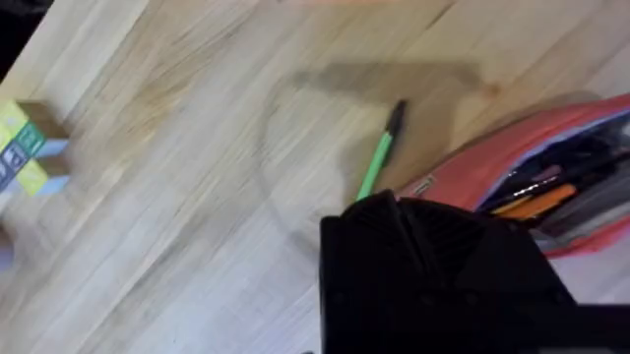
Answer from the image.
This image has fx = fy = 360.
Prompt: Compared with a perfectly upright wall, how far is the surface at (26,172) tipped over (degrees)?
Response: About 87 deg

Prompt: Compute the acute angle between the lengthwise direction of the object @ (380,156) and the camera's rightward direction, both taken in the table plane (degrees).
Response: About 69 deg

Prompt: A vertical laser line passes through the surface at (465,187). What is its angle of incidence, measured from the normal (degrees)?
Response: About 59 deg

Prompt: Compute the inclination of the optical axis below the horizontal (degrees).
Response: About 78 deg

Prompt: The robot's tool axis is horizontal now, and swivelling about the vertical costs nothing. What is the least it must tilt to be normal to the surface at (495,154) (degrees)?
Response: About 13 deg

